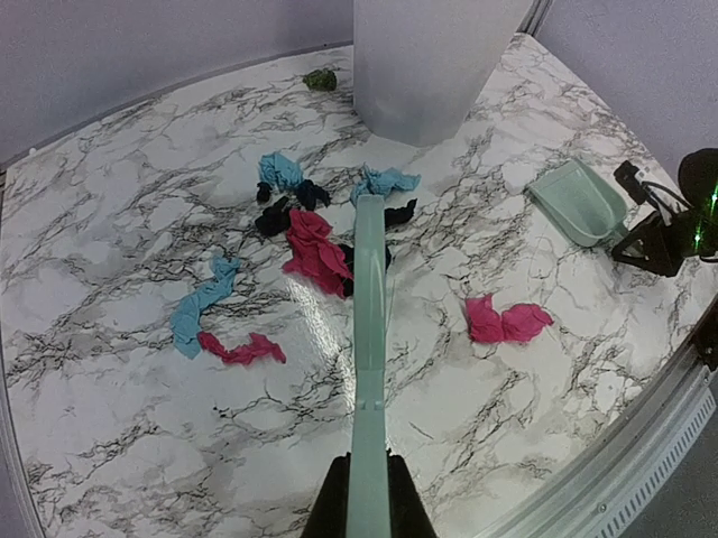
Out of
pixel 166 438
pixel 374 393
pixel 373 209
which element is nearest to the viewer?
pixel 374 393

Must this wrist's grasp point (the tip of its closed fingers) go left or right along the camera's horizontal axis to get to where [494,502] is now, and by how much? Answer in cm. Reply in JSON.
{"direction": "right", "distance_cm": 12.3}

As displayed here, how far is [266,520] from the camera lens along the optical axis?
0.282 meters

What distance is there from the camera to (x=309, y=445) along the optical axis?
12.51 inches

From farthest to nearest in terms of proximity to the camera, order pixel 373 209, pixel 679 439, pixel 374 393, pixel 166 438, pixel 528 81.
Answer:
pixel 528 81, pixel 679 439, pixel 166 438, pixel 373 209, pixel 374 393

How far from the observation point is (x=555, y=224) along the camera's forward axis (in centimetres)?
46.4

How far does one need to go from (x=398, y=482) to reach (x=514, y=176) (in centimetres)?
49.6

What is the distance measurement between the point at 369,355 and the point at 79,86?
2.058 ft

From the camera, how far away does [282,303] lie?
0.374 meters

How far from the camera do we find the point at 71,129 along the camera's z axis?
1.471 ft

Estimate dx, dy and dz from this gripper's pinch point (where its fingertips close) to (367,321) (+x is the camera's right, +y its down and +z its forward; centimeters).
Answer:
(-0.1, -4.0, 2.1)

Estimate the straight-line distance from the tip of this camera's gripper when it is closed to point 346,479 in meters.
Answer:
0.017

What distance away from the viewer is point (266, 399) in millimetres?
331

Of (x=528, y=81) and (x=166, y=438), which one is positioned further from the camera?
(x=528, y=81)

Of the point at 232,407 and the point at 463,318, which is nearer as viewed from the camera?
the point at 232,407

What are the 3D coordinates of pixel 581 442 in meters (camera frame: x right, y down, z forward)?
(0.236, 0.182, 0.342)

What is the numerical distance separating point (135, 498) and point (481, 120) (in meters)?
0.660

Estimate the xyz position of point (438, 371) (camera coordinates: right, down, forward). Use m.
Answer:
(0.071, 0.094, 0.362)

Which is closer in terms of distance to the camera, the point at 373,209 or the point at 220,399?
the point at 373,209

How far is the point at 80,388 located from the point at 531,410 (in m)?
0.471

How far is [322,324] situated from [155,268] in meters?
0.196

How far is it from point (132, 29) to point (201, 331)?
1.493ft

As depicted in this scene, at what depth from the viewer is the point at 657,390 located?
0.378m

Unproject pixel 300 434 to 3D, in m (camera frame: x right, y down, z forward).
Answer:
(-0.060, 0.144, 0.321)

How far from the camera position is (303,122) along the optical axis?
1.594 feet

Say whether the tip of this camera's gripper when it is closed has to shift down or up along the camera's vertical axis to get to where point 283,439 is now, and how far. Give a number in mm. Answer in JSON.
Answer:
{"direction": "down", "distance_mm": 95}

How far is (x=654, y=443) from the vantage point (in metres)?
0.348
